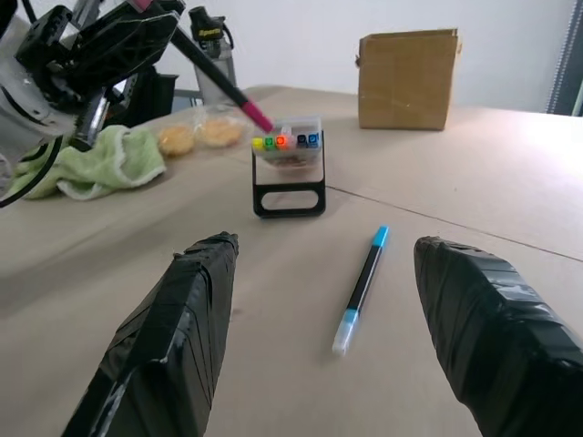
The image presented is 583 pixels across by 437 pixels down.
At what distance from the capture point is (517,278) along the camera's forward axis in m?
0.068

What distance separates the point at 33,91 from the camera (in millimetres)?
218

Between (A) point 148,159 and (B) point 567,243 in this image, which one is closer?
(B) point 567,243

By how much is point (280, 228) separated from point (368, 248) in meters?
0.096

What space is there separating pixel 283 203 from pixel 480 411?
1.157 ft

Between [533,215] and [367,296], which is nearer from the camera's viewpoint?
[367,296]

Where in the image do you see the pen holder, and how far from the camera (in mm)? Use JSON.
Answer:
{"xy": [288, 173], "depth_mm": 452}

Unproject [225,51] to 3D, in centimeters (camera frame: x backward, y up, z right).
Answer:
(-75.4, 35.3, -12.8)

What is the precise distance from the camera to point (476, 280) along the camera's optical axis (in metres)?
0.069

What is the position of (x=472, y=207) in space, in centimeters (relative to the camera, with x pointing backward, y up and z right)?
(-37.7, 1.2, 19.6)

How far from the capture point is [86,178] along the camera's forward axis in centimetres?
46.8

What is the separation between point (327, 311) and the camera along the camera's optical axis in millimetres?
272

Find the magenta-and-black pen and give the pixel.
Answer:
[219,83]

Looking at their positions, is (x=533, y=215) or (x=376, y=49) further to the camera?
(x=376, y=49)

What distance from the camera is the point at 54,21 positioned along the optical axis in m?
0.205

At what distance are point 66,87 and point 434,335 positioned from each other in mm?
246

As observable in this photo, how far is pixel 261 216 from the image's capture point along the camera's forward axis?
39.1 cm

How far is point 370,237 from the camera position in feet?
1.147

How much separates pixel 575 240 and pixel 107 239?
1.498ft
